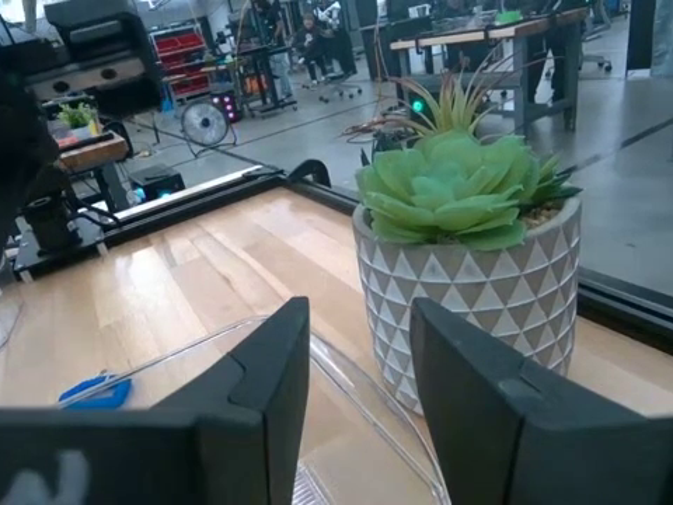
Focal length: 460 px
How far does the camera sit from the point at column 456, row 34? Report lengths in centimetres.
266.8 cm

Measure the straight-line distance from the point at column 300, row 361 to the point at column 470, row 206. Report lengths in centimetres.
14.7 cm

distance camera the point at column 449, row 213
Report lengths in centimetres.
21.6 cm

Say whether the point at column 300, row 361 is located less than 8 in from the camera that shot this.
yes

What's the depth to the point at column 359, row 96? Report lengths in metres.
4.156 m

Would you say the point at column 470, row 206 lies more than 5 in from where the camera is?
yes

